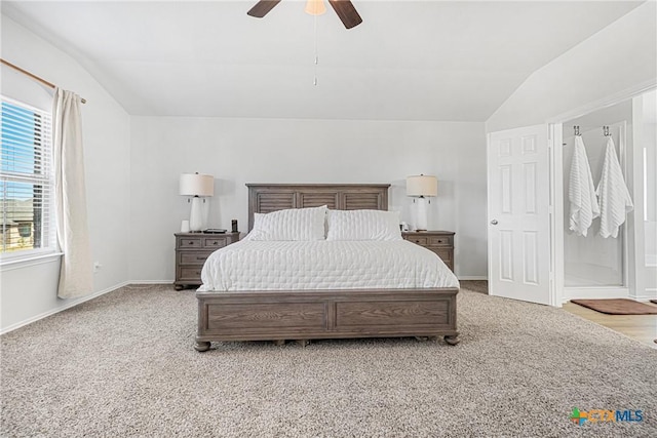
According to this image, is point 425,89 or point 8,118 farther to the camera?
point 425,89

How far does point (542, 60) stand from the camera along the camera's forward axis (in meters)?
3.33

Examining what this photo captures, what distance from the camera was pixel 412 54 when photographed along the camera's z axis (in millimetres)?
3283

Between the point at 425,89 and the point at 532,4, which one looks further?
the point at 425,89

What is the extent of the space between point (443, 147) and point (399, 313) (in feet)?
10.8

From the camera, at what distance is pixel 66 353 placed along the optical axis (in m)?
2.15

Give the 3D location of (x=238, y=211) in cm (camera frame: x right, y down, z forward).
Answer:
(-137, -11, 451)

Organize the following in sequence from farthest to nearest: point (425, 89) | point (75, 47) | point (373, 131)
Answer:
point (373, 131), point (425, 89), point (75, 47)

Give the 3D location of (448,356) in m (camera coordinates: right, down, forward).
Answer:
(0.84, 0.97, 2.09)

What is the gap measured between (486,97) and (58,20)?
488 centimetres

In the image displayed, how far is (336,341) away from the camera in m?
2.37

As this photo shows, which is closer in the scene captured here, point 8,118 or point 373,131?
point 8,118

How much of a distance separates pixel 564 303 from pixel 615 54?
2594mm

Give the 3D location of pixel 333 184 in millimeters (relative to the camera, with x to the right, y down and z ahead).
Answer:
(69, -522, 4426)

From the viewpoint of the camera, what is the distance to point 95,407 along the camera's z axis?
1535mm

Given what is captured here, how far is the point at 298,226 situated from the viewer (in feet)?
10.8

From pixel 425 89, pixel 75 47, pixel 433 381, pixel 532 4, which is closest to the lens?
pixel 433 381

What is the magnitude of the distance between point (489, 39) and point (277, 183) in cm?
311

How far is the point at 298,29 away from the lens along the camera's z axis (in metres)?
2.90

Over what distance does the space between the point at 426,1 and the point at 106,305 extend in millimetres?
4497

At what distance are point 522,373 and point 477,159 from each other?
363 centimetres

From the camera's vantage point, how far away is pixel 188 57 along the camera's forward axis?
3.30m

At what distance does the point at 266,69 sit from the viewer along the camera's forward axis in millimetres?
3504
